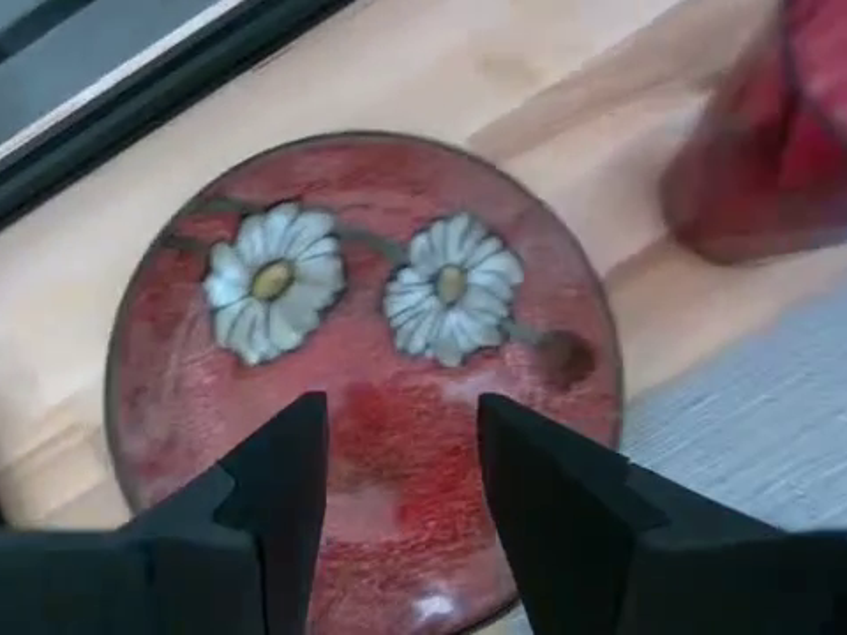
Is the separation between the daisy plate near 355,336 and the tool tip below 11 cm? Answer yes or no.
No
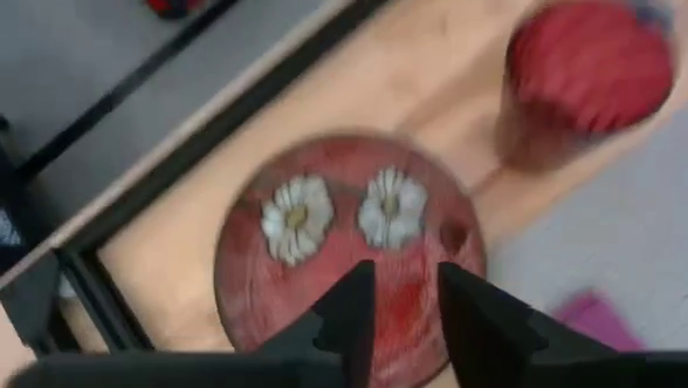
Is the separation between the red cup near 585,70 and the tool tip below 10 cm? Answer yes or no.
No
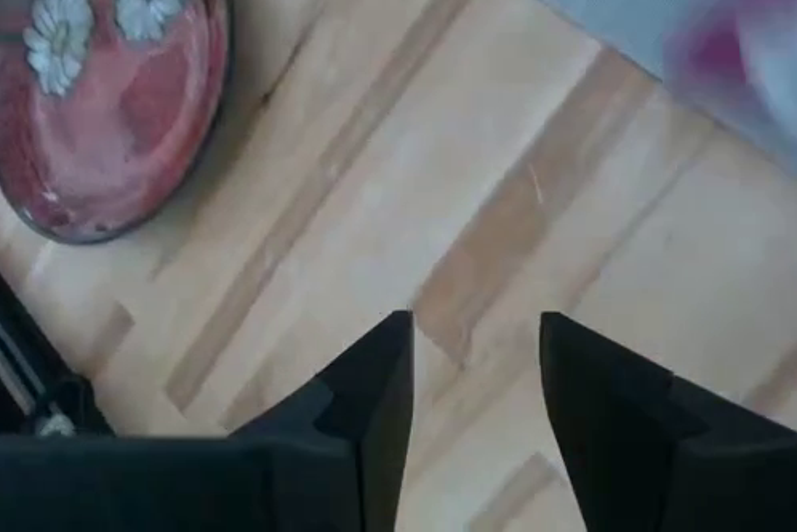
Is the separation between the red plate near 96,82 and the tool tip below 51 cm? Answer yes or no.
Yes
